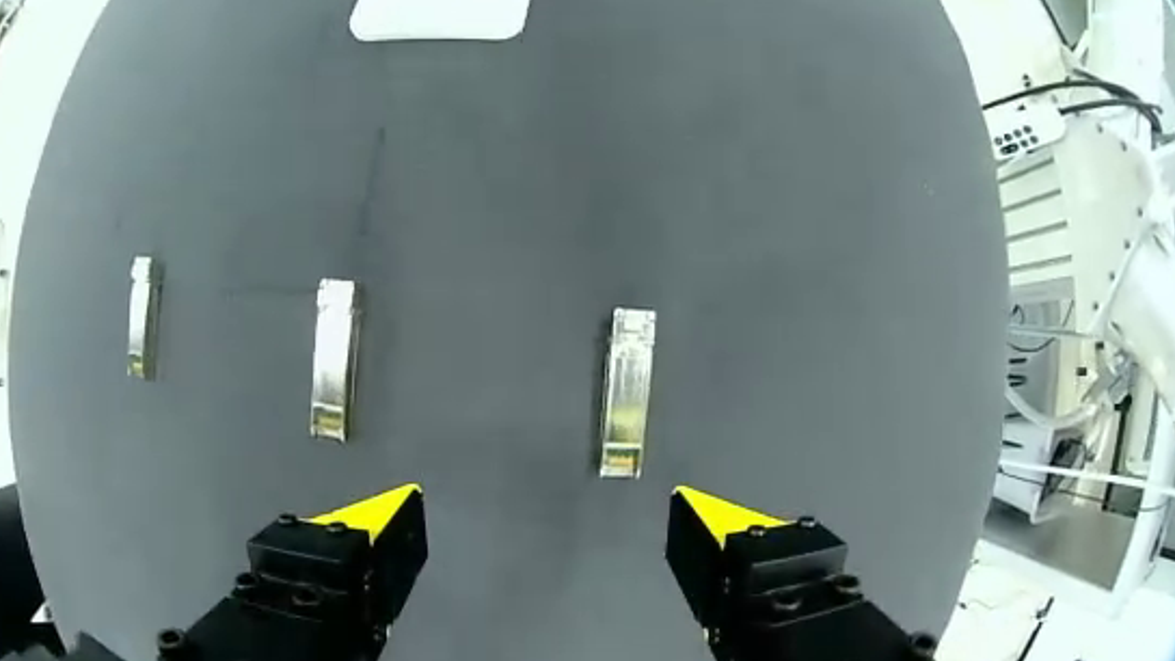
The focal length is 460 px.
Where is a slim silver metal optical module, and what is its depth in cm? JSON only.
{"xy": [633, 327], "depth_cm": 15.3}
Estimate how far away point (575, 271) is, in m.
0.16
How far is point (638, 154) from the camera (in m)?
0.16
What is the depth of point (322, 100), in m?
0.16
